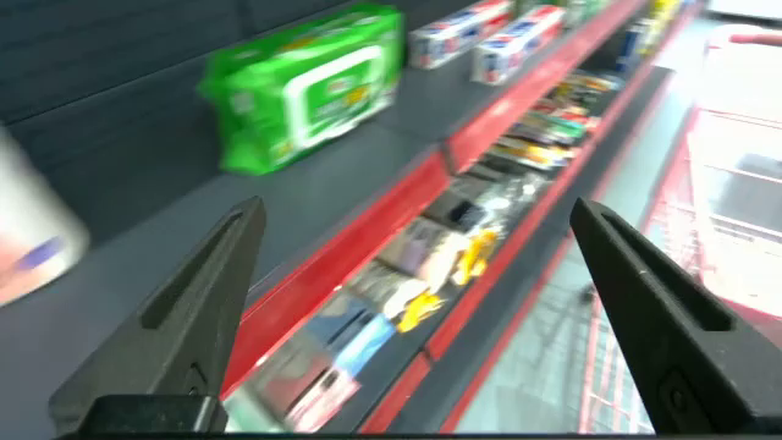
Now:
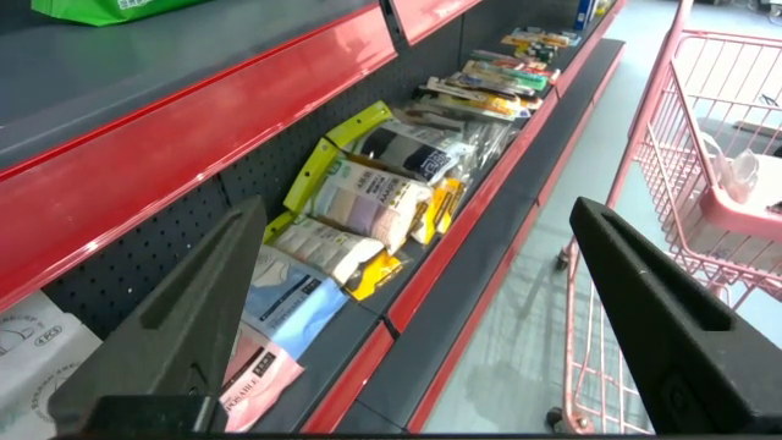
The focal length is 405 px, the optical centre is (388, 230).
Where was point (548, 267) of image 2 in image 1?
[574, 298]
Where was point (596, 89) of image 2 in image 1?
[639, 122]
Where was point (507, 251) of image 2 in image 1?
[536, 282]
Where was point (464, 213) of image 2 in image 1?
[498, 257]
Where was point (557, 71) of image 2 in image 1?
[595, 118]
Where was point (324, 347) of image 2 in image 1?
[375, 369]
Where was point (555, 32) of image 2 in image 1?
[596, 74]
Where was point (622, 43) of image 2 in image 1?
[671, 72]
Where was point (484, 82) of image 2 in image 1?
[523, 127]
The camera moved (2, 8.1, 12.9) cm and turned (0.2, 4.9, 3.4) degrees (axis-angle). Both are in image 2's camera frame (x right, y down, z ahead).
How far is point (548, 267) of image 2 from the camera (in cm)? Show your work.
In image 1: (574, 298)
Lens distortion: small
Corrected for the turn = (574, 298) rotated by (-0.2, -4.9, -3.4) degrees = (537, 287)
Shift in y = 287 − 267 = 20 px
Pixels from centre = 287 − 230 = 57 px
Depth = (focal length × move down − pixels from centre × move ahead) / shift = (405 × 8.1 − 57 × 12.9) / 20 = (3280.5 − 735.3) / 20 = 2545.2 / 20 = 127.3 cm
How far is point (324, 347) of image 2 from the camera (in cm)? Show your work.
In image 1: (375, 369)
Lens distortion: small
Corrected for the turn = (375, 369) rotated by (-0.2, -4.9, -3.4) degrees = (349, 373)
Shift in y = 373 − 347 = 26 px
Pixels from centre = 373 − 230 = 143 px
Depth = (focal length × move down − pixels from centre × move ahead) / shift = (405 × 8.1 − 143 × 12.9) / 26 = (3280.5 − 1844.7) / 26 = 1435.8 / 26 = 55.2 cm
